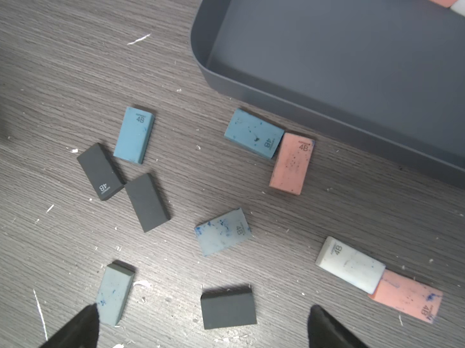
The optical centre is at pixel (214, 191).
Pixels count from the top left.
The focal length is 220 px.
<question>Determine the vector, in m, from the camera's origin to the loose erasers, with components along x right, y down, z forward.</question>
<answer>(-0.067, -0.046, 0.191)</answer>
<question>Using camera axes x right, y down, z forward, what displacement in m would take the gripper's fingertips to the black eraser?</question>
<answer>(0.016, 0.040, 0.084)</answer>
